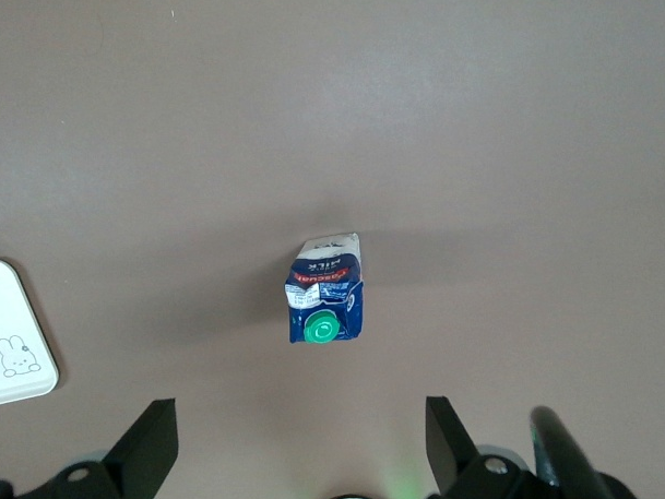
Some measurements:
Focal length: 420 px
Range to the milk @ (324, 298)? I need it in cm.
Approx. 39.8 centimeters.

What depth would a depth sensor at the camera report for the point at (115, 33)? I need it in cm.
Approx. 52.2 centimeters.

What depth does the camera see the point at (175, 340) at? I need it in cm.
Approx. 62.6 centimeters.

